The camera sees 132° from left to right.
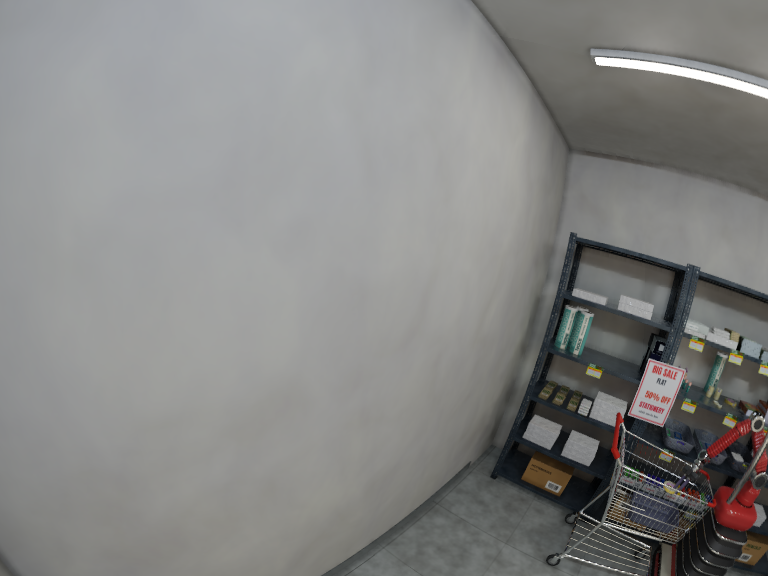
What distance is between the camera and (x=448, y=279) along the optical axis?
4.297ft

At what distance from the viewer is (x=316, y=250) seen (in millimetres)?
792

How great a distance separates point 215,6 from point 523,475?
10.414 ft

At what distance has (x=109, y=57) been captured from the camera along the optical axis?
32.2cm

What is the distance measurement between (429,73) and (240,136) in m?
0.667

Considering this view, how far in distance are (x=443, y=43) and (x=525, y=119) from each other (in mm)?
851

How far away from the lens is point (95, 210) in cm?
39.9

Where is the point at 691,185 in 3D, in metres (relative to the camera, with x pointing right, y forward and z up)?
(2.386, 1.709, 0.795)

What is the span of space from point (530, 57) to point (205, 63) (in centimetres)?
150.4

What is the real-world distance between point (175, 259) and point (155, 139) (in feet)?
0.743

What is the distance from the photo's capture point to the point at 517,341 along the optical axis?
2.408m

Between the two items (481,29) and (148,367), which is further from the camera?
(481,29)

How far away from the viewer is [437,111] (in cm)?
98.3

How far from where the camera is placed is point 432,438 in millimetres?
1684

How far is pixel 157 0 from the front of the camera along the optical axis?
1.088 ft

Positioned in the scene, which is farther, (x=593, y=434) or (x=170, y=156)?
(x=593, y=434)

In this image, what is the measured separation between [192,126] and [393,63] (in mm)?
586

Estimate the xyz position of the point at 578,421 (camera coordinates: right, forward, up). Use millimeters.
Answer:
(1686, 2385, -1157)

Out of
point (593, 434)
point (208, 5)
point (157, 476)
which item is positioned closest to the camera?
point (208, 5)

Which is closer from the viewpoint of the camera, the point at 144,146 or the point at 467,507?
the point at 144,146

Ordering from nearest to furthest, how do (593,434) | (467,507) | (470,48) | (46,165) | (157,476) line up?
(46,165)
(157,476)
(470,48)
(467,507)
(593,434)

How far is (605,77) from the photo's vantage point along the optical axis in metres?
1.159

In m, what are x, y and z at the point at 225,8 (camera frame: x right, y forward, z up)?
(-0.308, 0.431, 0.542)
